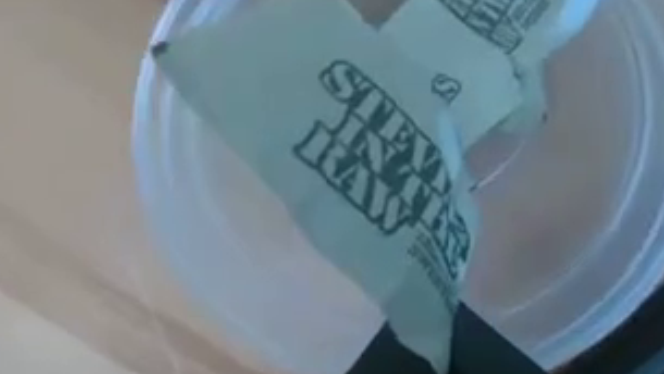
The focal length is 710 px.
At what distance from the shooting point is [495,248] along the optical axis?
0.19m

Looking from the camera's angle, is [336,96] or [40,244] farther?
[40,244]

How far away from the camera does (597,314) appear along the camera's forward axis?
13.8 centimetres

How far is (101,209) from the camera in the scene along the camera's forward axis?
196mm

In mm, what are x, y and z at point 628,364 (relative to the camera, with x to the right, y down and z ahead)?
(80, 48, 186)

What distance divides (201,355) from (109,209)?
0.05 metres

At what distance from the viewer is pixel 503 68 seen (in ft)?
0.32

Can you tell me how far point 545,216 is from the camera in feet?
0.61

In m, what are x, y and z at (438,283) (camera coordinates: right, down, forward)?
(0.013, 0.012, 0.086)

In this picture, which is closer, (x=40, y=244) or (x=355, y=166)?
(x=355, y=166)

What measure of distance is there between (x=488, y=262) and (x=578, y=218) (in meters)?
0.03

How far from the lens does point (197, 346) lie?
0.21 m

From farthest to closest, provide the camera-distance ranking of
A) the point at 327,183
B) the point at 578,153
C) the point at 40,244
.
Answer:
the point at 40,244 → the point at 578,153 → the point at 327,183

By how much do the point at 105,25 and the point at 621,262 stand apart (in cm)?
13.0

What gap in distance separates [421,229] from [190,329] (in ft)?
0.46

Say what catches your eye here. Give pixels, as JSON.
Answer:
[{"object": "clear cup", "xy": [218, 251]}]

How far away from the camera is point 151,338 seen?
21.2cm

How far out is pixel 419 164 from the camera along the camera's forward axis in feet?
0.29
